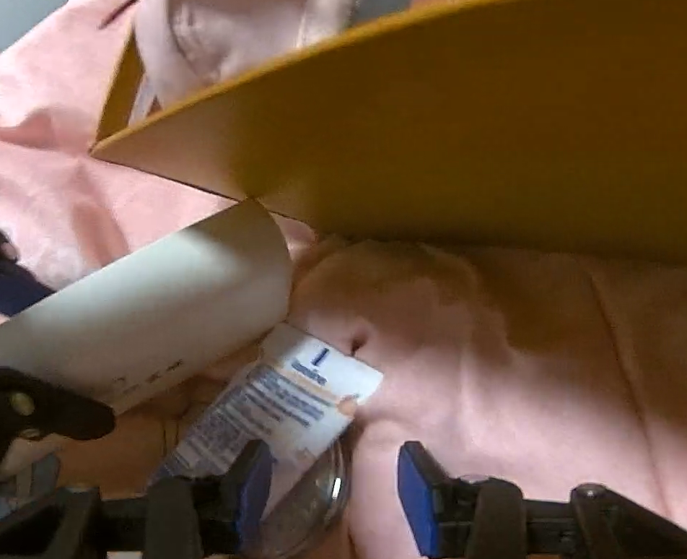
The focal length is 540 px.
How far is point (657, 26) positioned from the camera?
0.044 meters

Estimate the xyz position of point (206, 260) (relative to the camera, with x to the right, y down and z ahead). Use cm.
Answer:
(-4.4, -0.7, 17.2)

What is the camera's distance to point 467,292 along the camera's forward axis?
160 mm

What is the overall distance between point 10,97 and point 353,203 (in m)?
0.195

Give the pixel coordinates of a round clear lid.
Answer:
(314,510)

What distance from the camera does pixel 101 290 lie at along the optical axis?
16.0cm

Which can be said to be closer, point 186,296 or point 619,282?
point 619,282

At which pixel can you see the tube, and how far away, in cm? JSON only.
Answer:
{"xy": [270, 417], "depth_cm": 18.6}

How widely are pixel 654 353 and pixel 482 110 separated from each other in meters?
0.088

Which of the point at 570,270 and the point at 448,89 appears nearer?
the point at 448,89

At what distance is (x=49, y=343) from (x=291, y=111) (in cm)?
11.2

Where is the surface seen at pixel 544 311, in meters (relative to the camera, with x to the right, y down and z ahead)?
(0.057, 0.008, 0.146)

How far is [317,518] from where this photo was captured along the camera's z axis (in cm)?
17.1

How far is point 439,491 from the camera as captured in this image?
100 mm

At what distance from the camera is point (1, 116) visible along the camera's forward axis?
0.726 feet

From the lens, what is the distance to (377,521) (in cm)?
15.9

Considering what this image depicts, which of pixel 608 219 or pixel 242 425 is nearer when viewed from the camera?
pixel 608 219

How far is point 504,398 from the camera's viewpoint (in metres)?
0.142

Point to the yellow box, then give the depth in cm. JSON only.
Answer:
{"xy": [560, 113], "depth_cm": 7.0}

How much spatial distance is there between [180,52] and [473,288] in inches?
4.15
